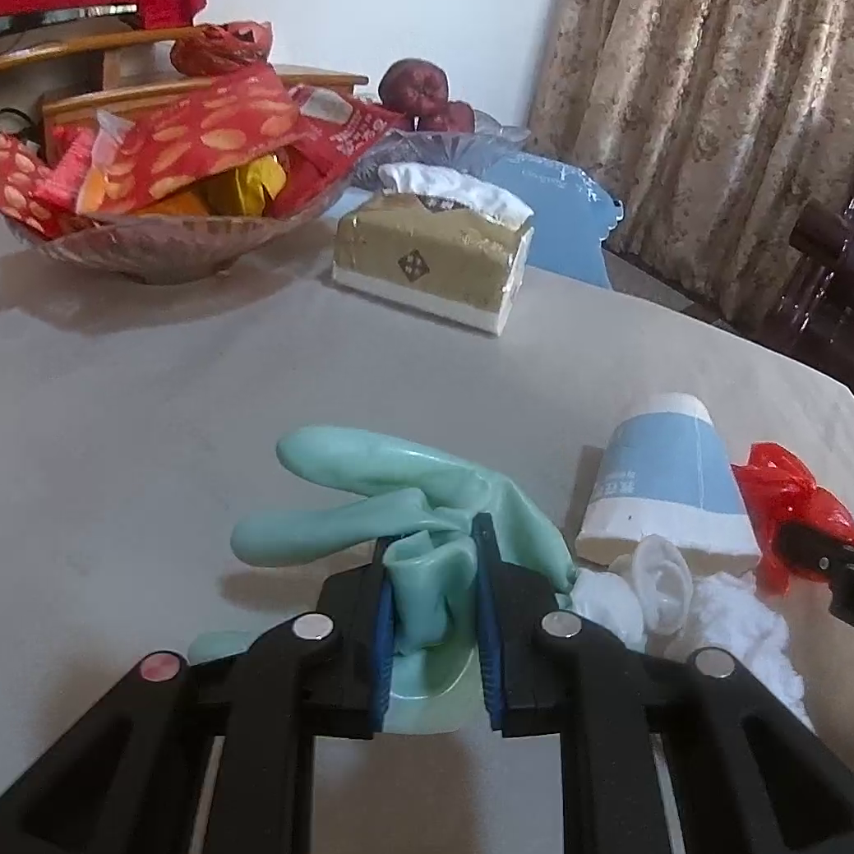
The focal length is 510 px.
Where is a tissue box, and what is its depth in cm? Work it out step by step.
Location: (427, 253)
Edges: (338, 225), (520, 281)
Size in the image = sqrt((520 - 338)**2 + (281 - 225)**2) = 190 px
True size ~ 12.1 cm
Distance = focal length * true size / size in the image = 510 * 12.1 / 190 = 32.5 cm
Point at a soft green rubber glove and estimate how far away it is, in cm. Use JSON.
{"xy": [417, 491], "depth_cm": 12.0}
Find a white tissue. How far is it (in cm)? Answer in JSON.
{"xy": [600, 598], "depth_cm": 12.0}
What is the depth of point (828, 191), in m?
1.29
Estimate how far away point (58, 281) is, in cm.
29.2
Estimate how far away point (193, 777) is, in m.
0.05
